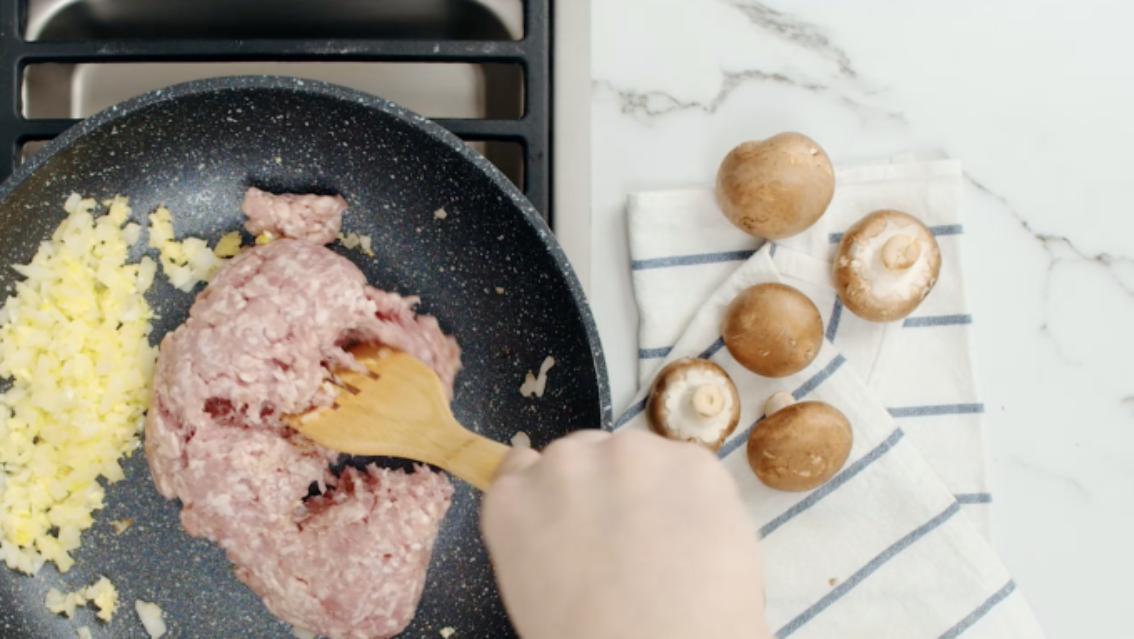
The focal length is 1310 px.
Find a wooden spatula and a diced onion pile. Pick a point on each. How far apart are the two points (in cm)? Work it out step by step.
Wooden spatula: at (399, 419), depth ≈ 50.4 cm
Diced onion pile: at (60, 389), depth ≈ 54.7 cm
Difference in the image plane ≈ 14.2 cm
Depth difference = 54.7 - 50.4 = 4.3 cm
Distance = sqrt(difference in the image plane^2 + depth difference^2) = sqrt(14.2^2 + 4.3^2) = 14.8 cm
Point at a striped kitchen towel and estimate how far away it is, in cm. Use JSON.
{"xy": [873, 347], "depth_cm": 55.2}
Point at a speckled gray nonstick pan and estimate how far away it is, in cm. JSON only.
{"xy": [187, 573], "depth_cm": 57.0}
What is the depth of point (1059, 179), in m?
0.575
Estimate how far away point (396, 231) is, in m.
0.569
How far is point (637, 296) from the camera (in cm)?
56.1
